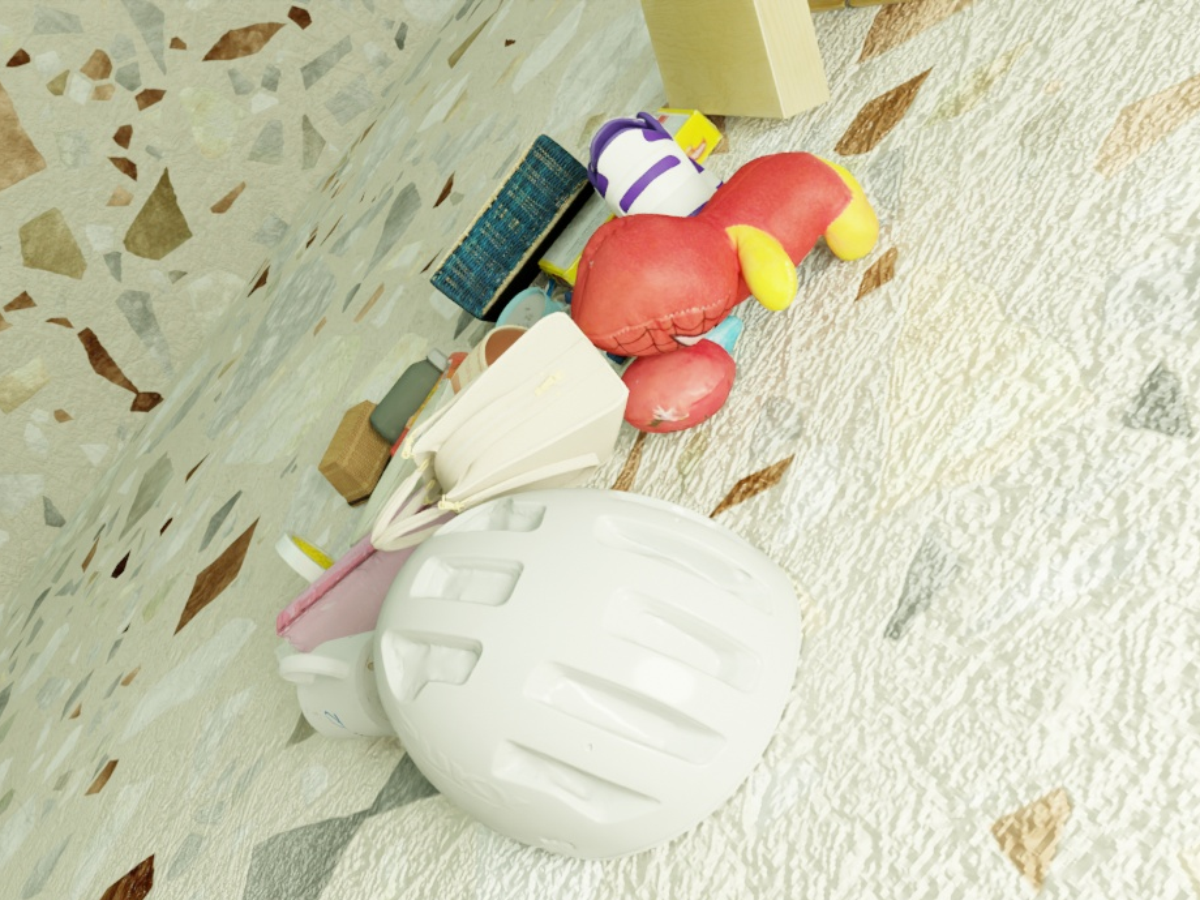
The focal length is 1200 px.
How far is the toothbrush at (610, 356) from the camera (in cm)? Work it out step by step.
Edges: (564, 296), (625, 366)
Physical span across the view ≈ 8.6 cm
Span in the image = sqrt((625 - 564)^2 + (366 - 296)^2) = 93 px
Depth = focal length * physical span / span in the image = 1200 * 8.6 / 93 = 111.0 cm
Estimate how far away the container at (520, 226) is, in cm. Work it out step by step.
Edges: (571, 154), (456, 305)
Physical span across the view ≈ 19.9 cm
Span in the image = sqrt((571 - 456)^2 + (305 - 154)^2) = 190 px
Depth = focal length * physical span / span in the image = 1200 * 19.9 / 190 = 125.7 cm
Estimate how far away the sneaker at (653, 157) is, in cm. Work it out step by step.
Edges: (589, 180), (719, 181)
Physical span across the view ≈ 11.1 cm
Span in the image = sqrt((719 - 589)^2 + (181 - 180)^2) = 130 px
Depth = focal length * physical span / span in the image = 1200 * 11.1 / 130 = 102.5 cm
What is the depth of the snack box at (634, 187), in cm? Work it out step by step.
Edges: (549, 248), (715, 150)
Physical span across the view ≈ 19.0 cm
Span in the image = sqrt((715 - 549)^2 + (248 - 150)^2) = 193 px
Depth = focal length * physical span / span in the image = 1200 * 19.0 / 193 = 118.1 cm
